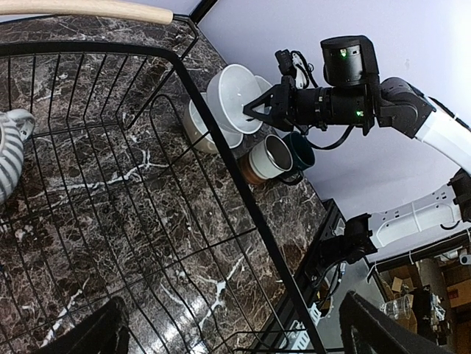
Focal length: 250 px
Give the sideways, vertical and forward/back distances from the fingertips to the grey-striped mug.
Left: 21 cm, up: 6 cm, forward: 12 cm.

